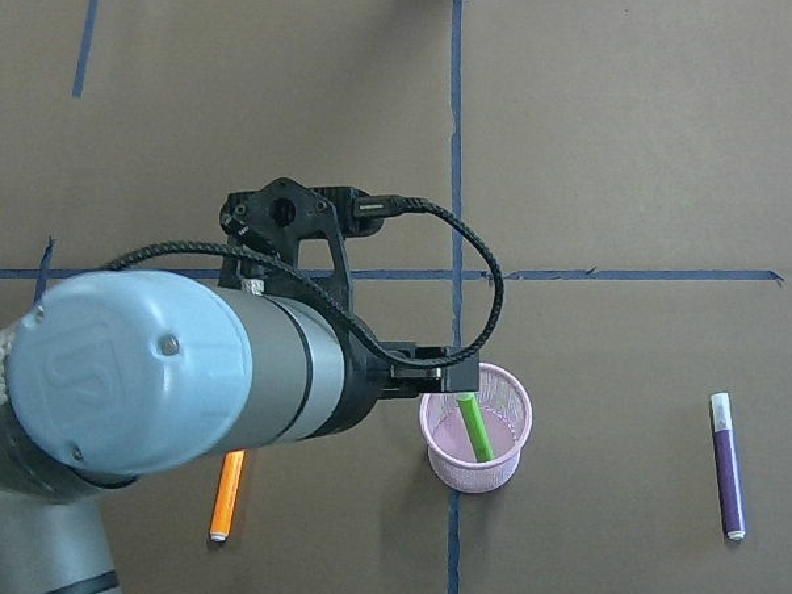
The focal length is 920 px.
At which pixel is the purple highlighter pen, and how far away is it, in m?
(729, 475), 0.817 m
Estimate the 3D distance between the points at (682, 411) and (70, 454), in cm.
61.6
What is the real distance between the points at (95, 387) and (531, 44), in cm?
78.5
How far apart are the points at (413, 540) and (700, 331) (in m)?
0.34
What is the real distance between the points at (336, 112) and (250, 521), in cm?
43.7
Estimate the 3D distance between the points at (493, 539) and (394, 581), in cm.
9.3
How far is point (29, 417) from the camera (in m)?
0.34
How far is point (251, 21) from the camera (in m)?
1.01
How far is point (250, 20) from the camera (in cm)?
100.7
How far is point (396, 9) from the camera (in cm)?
101.5
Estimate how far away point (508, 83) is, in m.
0.98
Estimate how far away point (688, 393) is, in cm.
85.6
